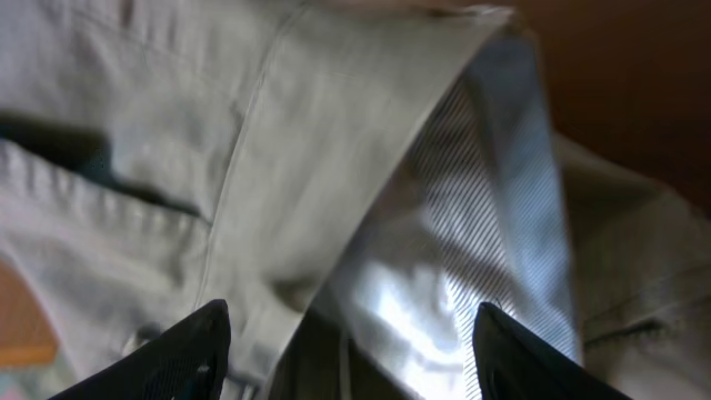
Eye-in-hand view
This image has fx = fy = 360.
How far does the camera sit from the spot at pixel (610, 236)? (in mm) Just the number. 169
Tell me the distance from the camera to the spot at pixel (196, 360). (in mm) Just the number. 76
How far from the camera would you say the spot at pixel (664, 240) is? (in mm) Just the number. 157
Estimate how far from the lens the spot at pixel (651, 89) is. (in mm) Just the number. 190
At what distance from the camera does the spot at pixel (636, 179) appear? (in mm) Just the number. 168
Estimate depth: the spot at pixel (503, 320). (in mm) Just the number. 80
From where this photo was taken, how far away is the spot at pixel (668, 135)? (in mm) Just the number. 180
